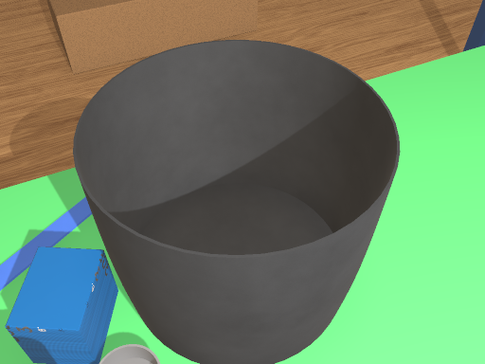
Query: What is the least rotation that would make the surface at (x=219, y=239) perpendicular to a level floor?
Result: 90°.
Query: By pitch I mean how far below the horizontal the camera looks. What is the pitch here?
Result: 47°.
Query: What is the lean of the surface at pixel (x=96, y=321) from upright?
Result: 0°.
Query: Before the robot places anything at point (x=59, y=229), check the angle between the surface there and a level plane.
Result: 0°.
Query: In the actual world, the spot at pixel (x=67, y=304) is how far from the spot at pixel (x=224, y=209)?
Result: 20.8 cm.
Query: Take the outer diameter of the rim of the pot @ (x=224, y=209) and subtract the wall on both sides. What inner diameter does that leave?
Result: 23.7 cm.
